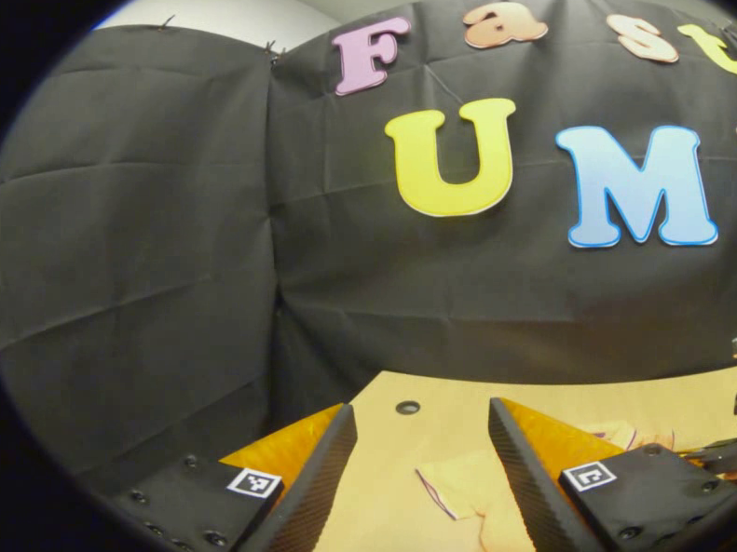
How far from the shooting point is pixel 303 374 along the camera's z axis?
111.4 centimetres

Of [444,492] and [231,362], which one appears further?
[231,362]

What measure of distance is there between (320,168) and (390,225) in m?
0.368

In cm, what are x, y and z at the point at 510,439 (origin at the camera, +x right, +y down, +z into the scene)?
(5.4, 7.8, 9.5)

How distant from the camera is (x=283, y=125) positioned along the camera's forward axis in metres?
1.036

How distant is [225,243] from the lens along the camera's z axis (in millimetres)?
923

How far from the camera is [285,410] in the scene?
3.514 ft

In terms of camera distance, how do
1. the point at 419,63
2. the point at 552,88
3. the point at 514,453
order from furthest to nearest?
1. the point at 419,63
2. the point at 552,88
3. the point at 514,453

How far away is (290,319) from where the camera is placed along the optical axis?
3.550 feet

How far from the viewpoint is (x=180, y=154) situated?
2.500 feet

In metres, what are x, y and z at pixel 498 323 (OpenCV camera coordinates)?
(0.324, 0.139, 0.688)

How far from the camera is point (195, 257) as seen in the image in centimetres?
82.4

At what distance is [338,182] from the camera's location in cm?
90.6

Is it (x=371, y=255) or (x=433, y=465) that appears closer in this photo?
(x=433, y=465)

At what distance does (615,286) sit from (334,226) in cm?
81.5

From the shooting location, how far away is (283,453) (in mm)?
96

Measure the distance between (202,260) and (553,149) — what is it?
3.461 feet

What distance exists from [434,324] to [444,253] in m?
0.221

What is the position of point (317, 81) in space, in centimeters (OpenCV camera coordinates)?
(-24.3, -86.1, 93.5)

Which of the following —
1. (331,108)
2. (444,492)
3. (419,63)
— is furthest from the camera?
(331,108)

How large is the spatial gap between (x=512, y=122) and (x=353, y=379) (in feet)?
3.359

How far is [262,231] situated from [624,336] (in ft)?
3.946

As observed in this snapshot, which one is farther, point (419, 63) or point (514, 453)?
point (419, 63)
